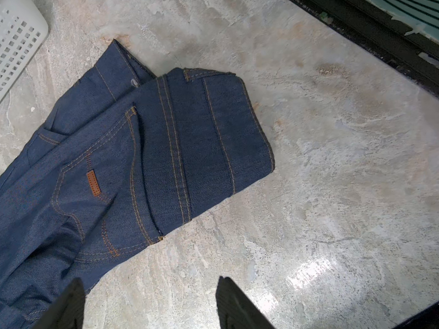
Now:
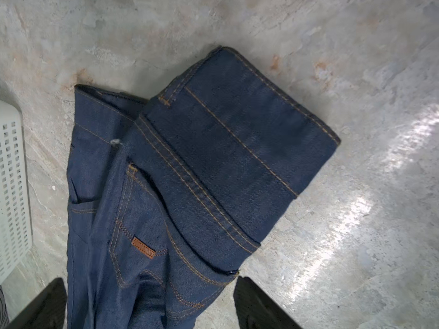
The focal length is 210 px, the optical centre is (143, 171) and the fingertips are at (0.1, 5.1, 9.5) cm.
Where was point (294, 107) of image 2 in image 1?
[259, 133]
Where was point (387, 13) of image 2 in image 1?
[320, 112]
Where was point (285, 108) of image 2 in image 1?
[254, 131]
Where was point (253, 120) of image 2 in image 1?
[233, 127]
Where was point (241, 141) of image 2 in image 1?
[219, 134]
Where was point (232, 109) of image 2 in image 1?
[224, 113]
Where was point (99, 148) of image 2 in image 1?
[101, 95]
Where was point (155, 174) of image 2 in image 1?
[150, 120]
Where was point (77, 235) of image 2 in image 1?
[28, 159]
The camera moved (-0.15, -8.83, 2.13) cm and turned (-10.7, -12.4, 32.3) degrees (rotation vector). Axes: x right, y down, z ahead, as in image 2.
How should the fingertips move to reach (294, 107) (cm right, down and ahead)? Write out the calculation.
Match in image 1: (259, 133)
Lens distortion: small
Without the rotation = (259, 133) rotated by (10.7, 12.4, -32.3) degrees = (276, -3)
Disparity in y = -3 - 107 = -110 px
Pixels from centre = -3 - 171 = -174 px
Depth = (focal length · move down - pixels from centre · move ahead) / disparity = (210 · (-8.83) - (-174) · 2.13) / (-110) = (-1854.3 - (-370.62)) / (-110) = -1483.68 / (-110) = 13.5 cm
Right of the camera ≈ 9.7 cm
Down from the camera ≈ -3.8 cm
From the fingertips = (right, down, depth) - fingertips = (9.7, -3.8, 13.5) - (0.1, 5.1, 9.5) = (9.6, -8.9, 4.0) cm
If I closed now, would that point be between the fingertips? no
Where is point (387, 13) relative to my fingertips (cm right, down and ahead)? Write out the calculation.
Match in image 1: (320, 112)
Lens distortion: small
Without the rotation = (320, 112) rotated by (10.7, 12.4, -32.3) degrees = (346, -92)
Disparity in y = -92 - 13 = -105 px
Pixels from centre = -92 - 171 = -263 px
Depth = (focal length · move down - pixels from centre · move ahead) / disparity = (210 · (-8.83) - (-263) · 2.13) / (-105) = (-1854.3 - (-560.19)) / (-105) = -1294.11 / (-105) = 12.3 cm
Right of the camera ≈ 14.4 cm
Down from the camera ≈ -8.7 cm
From the fingertips = (right, down, depth) - fingertips = (14.4, -8.7, 12.3) - (0.1, 5.1, 9.5) = (14.3, -13.8, 2.8) cm
If I closed now, would that point be between the fingertips? no
